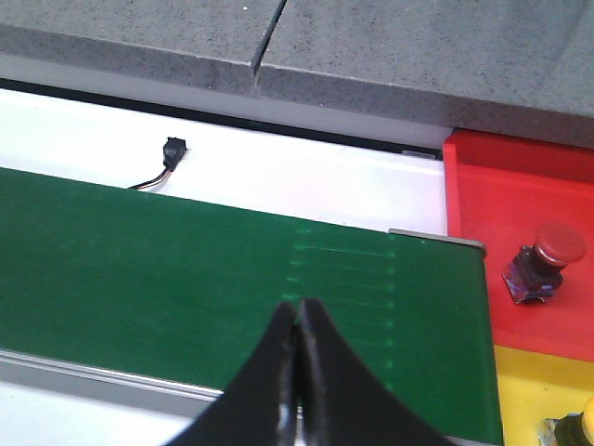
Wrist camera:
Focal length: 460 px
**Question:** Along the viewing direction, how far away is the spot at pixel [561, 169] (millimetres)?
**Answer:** 510 millimetres

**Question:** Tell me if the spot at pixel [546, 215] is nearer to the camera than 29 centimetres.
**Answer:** no

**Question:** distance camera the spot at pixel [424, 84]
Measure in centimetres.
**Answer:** 46.4 centimetres

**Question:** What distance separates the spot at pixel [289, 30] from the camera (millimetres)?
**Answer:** 517 millimetres

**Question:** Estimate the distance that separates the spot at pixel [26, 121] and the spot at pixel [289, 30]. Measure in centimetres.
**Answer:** 32.2 centimetres

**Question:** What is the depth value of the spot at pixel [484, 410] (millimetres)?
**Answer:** 290 millimetres

